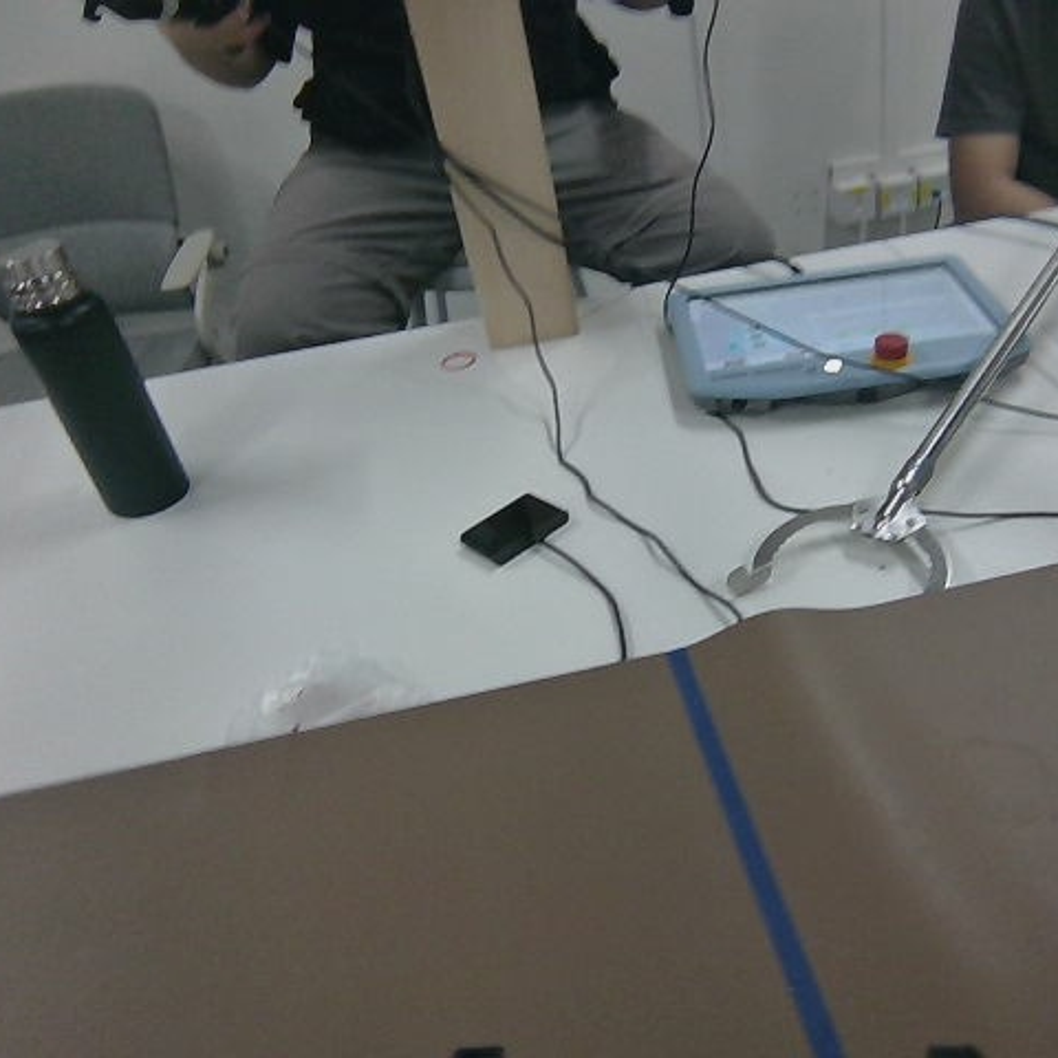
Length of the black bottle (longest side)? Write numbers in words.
eighteen centimetres
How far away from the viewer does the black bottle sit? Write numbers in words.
sixty centimetres
